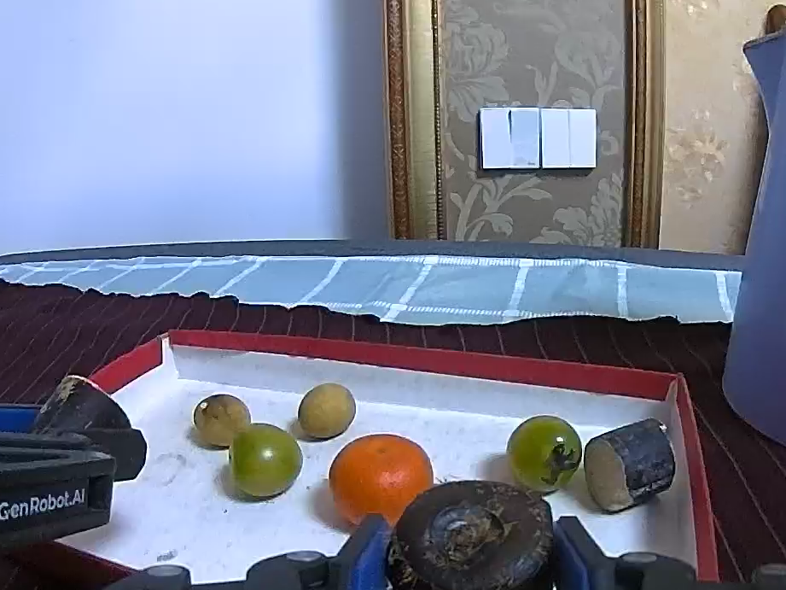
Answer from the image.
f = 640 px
Q: Which direction must the green fruit near column 545, row 446 be moved, horizontally, to be centred in the photograph?
A: left
Q: Would the green fruit near column 545, row 446 turn out too wide for fingers spreading to 1 cm?
A: yes
Q: If the dark round husked fruit near column 470, row 546 is the reference, is the green fruit near column 545, row 446 closer to the camera or farther away?
A: farther
